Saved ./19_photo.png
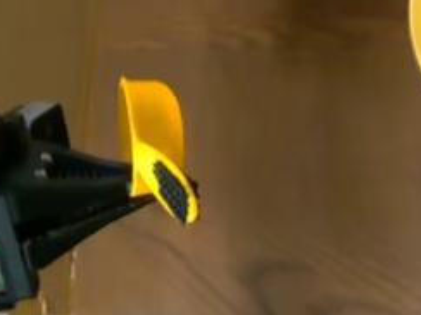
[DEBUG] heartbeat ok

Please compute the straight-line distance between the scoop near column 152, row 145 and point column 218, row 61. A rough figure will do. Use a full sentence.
distance from the scoop near column 152, row 145 to point column 218, row 61 is roughly 301 mm
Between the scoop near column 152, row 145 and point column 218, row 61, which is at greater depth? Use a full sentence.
Of the scoop near column 152, row 145 and point column 218, row 61, the more remote from the camera is point column 218, row 61.
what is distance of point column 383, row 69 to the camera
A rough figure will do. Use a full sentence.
Point column 383, row 69 appears at a camera distance of 395 mm.
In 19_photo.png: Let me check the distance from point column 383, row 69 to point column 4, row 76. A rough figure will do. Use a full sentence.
distance from point column 383, row 69 to point column 4, row 76 is roughly 650 mm
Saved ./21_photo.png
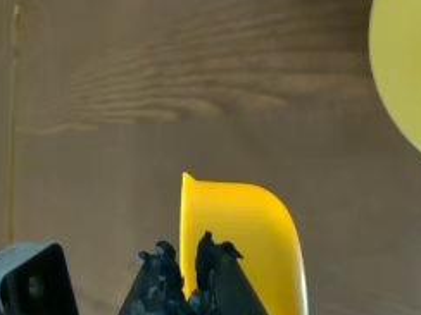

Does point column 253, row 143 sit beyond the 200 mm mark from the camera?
yes
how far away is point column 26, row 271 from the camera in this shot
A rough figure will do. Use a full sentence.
The depth at point column 26, row 271 is 219 mm.
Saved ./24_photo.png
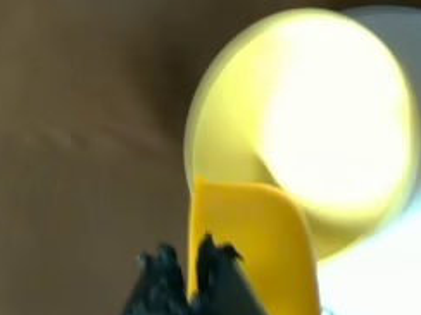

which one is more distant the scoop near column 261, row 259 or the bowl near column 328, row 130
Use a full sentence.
Of the scoop near column 261, row 259 and the bowl near column 328, row 130, the more distant from the viewpoint is the bowl.
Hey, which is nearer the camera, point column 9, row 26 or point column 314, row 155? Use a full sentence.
When point column 9, row 26 and point column 314, row 155 are compared by distance to the camera, the closer is point column 314, row 155.
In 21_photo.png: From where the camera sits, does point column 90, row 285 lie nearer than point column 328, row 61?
no
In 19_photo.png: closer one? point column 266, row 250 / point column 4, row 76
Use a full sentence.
Between point column 266, row 250 and point column 4, row 76, the one more in the foreground is point column 266, row 250.
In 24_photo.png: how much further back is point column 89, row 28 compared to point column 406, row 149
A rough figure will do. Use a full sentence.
The distance from the camera to point column 89, row 28 minus the distance to point column 406, row 149 comes out to 288 mm.
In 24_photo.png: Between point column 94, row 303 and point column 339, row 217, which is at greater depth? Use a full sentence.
Comparing how far point column 94, row 303 and point column 339, row 217 are from the camera, the farther is point column 94, row 303.
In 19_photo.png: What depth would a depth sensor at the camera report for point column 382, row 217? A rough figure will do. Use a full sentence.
The range from the camera to point column 382, row 217 is 398 mm.
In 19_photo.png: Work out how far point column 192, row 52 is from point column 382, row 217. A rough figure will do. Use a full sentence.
The segment joining point column 192, row 52 and point column 382, row 217 has a length of 314 mm.
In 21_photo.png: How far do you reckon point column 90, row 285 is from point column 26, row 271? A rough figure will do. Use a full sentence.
The direct distance between point column 90, row 285 and point column 26, row 271 works out to 437 mm.
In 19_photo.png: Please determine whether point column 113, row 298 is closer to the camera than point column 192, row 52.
no
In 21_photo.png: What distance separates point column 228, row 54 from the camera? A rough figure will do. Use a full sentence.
The distance from the camera to point column 228, row 54 is 452 mm.
